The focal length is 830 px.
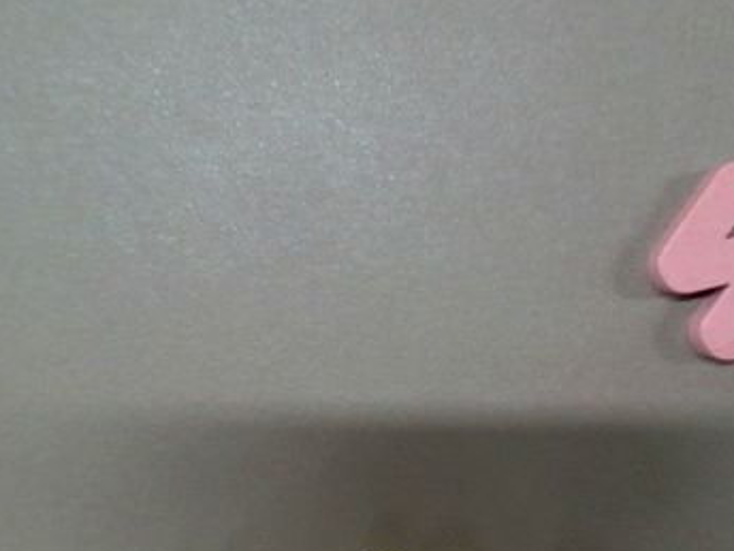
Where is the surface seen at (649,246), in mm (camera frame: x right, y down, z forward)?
(52, -5, 148)

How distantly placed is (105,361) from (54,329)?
0.44 inches

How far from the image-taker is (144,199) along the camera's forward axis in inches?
6.11

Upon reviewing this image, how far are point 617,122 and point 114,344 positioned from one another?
101 mm

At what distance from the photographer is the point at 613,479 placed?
0.15 meters

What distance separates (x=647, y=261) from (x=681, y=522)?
4.8 cm

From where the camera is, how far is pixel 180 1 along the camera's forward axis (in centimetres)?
15.5

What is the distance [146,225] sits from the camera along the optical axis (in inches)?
6.10

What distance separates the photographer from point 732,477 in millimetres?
146

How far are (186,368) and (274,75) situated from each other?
5.6cm

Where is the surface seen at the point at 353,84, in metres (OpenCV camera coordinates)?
(-0.002, -0.035, 0.153)

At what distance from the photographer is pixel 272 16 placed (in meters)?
0.15

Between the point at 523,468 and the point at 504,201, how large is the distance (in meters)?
0.05

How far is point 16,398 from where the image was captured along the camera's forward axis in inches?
6.15

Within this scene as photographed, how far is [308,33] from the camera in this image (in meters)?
0.15

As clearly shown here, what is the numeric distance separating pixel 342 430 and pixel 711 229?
0.246 ft

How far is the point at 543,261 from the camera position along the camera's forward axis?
14.9 cm

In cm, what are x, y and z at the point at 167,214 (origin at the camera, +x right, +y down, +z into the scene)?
(-3.6, -1.1, 15.5)
